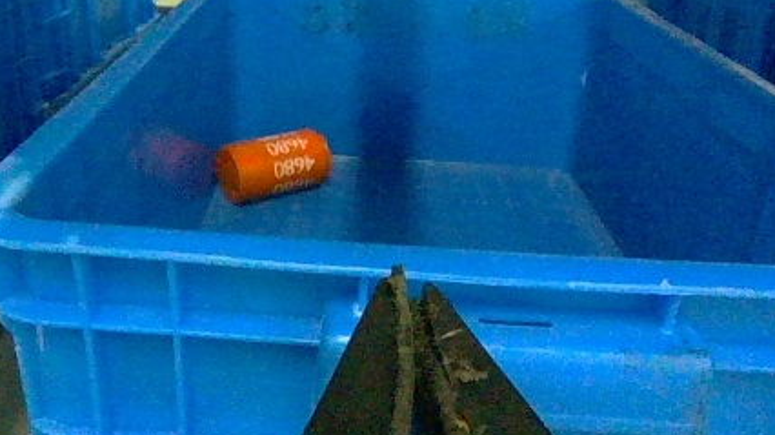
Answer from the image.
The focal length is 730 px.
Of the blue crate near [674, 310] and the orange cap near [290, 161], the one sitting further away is the orange cap.
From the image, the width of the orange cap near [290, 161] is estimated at 4.5 centimetres.
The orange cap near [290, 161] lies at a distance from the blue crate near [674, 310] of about 38.4 centimetres.
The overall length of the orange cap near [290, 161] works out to 8.7 centimetres.
